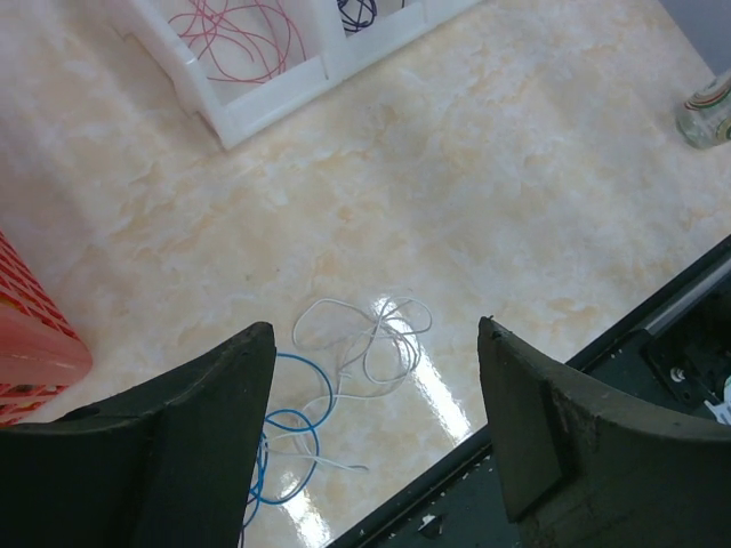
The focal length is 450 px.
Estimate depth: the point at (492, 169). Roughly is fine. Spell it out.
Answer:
Four hundred twenty-seven millimetres
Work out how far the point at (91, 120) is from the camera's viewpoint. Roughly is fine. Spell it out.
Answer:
Three hundred forty-six millimetres
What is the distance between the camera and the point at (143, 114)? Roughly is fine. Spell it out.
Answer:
Three hundred fifty-seven millimetres
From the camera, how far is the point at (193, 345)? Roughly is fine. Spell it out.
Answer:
Three hundred twenty-one millimetres
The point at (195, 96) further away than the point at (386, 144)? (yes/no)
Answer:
No
